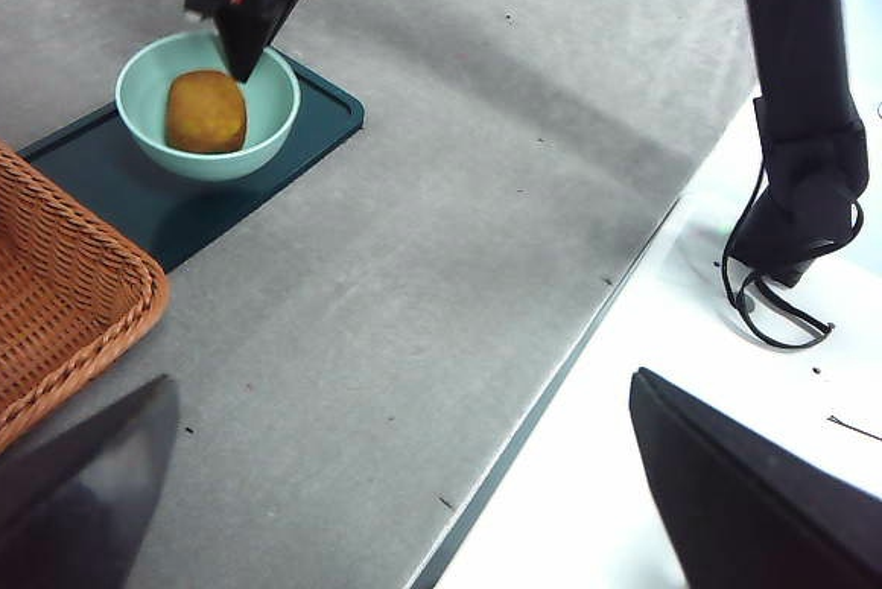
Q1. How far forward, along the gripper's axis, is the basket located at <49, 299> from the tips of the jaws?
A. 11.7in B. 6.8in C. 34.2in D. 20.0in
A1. A. 11.7in

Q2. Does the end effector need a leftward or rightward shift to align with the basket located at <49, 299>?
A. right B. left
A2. B. left

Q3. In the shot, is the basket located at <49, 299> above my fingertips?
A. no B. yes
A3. B. yes

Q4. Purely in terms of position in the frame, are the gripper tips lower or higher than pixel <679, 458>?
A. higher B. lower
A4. A. higher

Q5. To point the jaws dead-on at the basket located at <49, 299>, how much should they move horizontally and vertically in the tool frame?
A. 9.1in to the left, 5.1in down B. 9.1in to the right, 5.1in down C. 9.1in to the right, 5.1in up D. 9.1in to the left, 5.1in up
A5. A. 9.1in to the left, 5.1in down

